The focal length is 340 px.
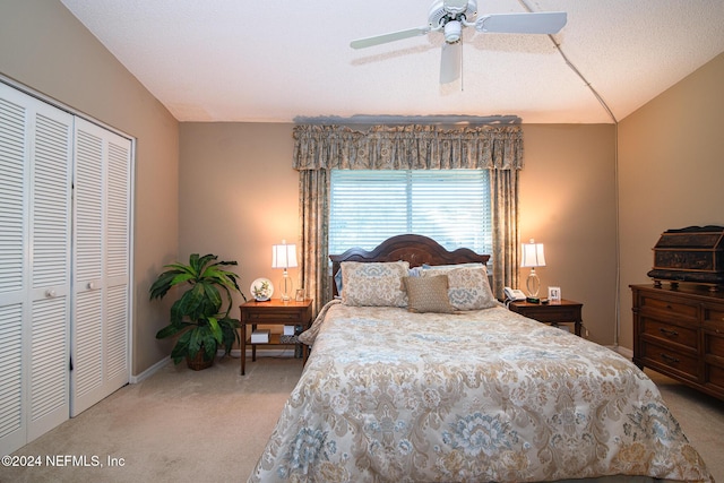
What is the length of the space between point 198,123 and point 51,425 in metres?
3.10

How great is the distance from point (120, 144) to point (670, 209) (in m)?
5.13

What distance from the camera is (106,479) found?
1.80 meters

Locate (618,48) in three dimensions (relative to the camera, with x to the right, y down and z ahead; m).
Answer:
(1.98, -1.49, 2.61)

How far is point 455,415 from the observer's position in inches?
60.7

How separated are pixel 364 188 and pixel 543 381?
2.84 meters

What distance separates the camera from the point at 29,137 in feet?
6.95

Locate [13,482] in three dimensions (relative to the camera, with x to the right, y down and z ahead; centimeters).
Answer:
(-180, 124, 174)

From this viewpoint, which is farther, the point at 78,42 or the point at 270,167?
the point at 270,167

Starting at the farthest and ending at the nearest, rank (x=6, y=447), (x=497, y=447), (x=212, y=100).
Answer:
1. (x=212, y=100)
2. (x=6, y=447)
3. (x=497, y=447)

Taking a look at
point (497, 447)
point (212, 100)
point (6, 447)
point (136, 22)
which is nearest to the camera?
point (497, 447)

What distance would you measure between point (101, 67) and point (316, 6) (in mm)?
1807

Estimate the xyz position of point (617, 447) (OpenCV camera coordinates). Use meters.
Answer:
(1.16, 0.94, 1.54)

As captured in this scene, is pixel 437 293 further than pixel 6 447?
Yes

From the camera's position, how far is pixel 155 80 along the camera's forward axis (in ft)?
10.2

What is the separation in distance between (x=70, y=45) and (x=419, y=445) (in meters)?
3.33

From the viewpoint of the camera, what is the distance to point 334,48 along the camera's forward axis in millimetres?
2623

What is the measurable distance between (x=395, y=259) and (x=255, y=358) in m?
1.87

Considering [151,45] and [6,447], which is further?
[151,45]

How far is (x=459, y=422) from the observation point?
154 centimetres

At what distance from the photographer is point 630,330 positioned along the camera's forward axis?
149 inches

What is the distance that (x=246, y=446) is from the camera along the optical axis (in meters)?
2.10

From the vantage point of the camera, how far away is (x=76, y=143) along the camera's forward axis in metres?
2.47
